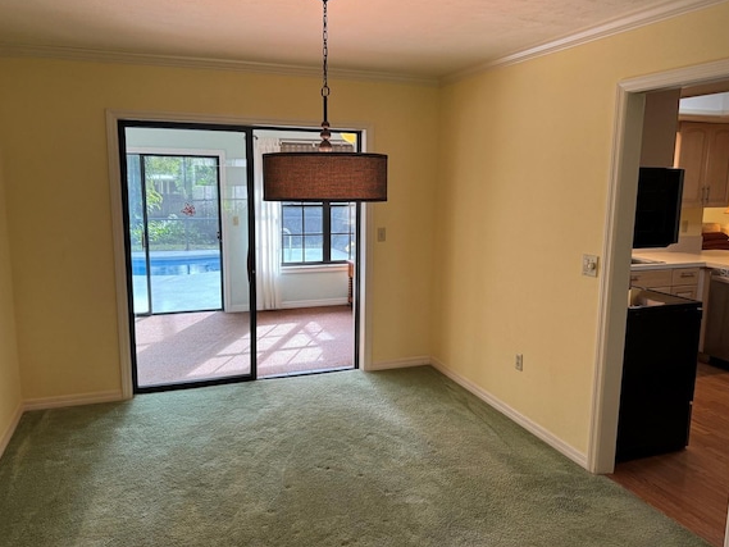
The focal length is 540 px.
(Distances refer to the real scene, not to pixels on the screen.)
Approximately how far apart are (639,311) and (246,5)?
2695 millimetres

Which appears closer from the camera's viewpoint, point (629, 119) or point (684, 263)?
point (629, 119)

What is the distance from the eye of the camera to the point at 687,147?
5.23 meters

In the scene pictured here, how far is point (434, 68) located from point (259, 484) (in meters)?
3.14

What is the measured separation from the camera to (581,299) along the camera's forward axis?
3.14 metres

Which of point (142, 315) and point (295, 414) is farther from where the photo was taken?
point (142, 315)

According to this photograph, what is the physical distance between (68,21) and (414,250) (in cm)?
295

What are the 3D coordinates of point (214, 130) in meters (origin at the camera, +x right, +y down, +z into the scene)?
(-1.14, -1.09, 4.06)

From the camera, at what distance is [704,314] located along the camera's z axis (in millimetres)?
4934

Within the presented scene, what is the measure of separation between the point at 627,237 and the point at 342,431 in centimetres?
210

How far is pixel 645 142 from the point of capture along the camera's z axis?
365cm

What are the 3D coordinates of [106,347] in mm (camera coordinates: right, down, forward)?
(-1903, 549, 3941)

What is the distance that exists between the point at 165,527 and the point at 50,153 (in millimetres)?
2571

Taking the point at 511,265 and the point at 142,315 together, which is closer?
the point at 511,265

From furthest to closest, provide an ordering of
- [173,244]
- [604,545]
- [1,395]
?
1. [173,244]
2. [1,395]
3. [604,545]

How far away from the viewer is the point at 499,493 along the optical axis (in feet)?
9.36

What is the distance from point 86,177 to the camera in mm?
3707

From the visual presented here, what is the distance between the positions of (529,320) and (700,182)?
10.0 ft

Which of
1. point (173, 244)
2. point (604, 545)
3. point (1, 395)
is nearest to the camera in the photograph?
point (604, 545)

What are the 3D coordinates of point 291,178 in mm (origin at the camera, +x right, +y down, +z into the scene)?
(-275, -356, 2010)

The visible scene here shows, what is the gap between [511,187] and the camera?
3.68 meters

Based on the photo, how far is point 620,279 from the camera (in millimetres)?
2928

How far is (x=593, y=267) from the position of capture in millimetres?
3010
